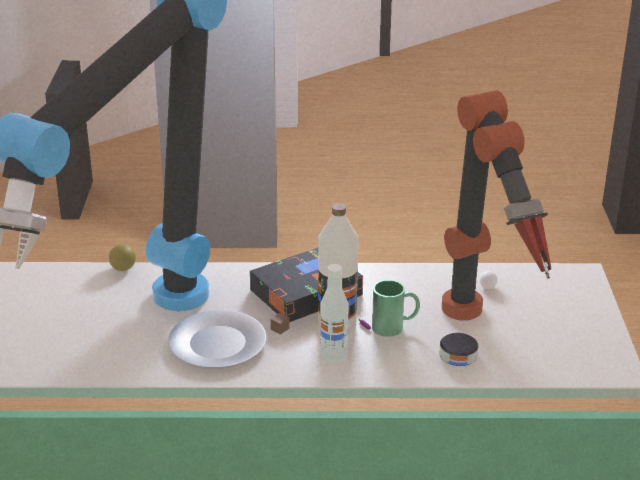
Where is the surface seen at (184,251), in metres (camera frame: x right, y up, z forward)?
(-0.307, -0.026, 2.622)

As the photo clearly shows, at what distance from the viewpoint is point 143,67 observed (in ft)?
7.740

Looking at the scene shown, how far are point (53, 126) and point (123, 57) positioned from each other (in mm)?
230

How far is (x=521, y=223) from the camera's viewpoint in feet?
7.692

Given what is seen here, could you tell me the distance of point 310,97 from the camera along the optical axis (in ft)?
17.528

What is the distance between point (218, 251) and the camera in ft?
13.684

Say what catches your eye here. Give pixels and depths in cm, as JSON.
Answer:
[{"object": "mug", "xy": [390, 307], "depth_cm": 257.7}, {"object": "bottle", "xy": [342, 254], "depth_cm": 250.9}]

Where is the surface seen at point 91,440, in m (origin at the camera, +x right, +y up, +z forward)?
(-0.417, -0.366, 2.112)

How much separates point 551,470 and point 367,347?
1.875 ft

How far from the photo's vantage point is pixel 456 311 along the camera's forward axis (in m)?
2.660

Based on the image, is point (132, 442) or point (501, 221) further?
point (501, 221)

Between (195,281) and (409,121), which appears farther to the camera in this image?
(409,121)

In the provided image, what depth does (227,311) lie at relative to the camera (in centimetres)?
267.4

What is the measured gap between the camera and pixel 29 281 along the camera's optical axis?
9.214ft

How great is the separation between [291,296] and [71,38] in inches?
93.90

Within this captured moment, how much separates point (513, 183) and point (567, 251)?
1897mm

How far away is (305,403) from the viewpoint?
11.260 ft

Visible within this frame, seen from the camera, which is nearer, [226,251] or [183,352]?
[183,352]
